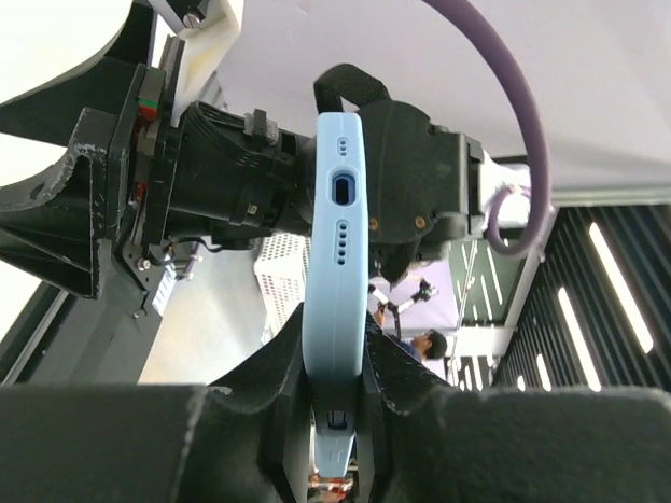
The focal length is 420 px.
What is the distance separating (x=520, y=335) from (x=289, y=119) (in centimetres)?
459.3

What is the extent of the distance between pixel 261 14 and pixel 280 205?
0.530 m

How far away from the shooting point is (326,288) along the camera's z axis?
0.087 meters

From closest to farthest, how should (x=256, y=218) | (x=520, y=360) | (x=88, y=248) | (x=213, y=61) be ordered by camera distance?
(x=213, y=61)
(x=88, y=248)
(x=256, y=218)
(x=520, y=360)

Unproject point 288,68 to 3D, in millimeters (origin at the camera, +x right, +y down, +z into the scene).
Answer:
(-77, -297, 692)

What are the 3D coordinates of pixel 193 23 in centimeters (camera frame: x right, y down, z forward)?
(-5.3, -8.4, 15.7)

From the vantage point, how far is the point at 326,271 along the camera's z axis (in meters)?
0.088

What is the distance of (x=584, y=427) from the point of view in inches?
1.24

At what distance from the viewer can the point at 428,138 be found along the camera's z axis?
0.574ft

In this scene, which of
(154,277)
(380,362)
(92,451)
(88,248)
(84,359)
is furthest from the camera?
(154,277)

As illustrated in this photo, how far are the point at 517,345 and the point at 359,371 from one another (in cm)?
511.3

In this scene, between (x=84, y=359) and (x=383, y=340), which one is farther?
(x=84, y=359)

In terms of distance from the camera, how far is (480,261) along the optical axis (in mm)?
4491

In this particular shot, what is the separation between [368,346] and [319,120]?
60 mm

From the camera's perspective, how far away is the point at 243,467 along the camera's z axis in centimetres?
5.0

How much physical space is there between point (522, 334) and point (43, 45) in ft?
16.380

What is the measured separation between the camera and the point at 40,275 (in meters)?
0.198

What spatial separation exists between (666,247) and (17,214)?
349.4 centimetres

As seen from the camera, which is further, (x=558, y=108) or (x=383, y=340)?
(x=558, y=108)

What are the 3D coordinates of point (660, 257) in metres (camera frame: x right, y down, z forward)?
(2.210, 0.044, 2.825)

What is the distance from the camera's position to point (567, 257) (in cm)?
410.6

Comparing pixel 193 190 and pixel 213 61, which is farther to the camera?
pixel 193 190

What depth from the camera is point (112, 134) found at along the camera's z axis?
0.148 m
